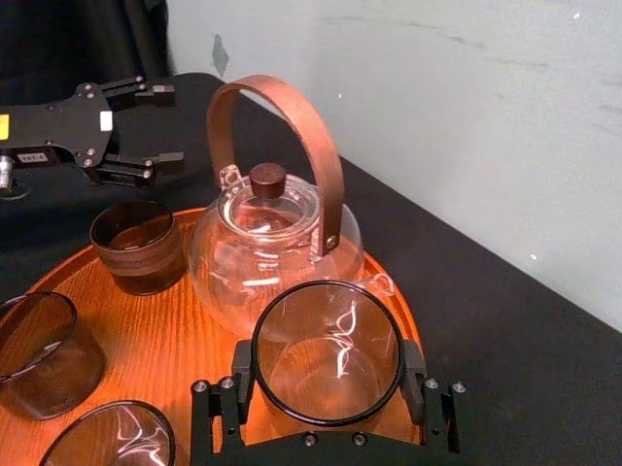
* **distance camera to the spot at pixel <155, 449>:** 24.0 centimeters.
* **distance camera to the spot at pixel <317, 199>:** 28.8 centimeters.
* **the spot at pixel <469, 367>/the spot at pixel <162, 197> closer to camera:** The spot at pixel <469, 367>.
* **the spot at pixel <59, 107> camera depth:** 30.8 centimeters.
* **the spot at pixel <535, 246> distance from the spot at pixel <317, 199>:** 21.4 centimeters.
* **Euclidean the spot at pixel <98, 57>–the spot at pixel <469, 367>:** 98.1 centimeters.
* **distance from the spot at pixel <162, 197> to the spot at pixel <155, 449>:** 29.6 centimeters.
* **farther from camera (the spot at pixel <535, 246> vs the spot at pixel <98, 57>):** The spot at pixel <98, 57>.
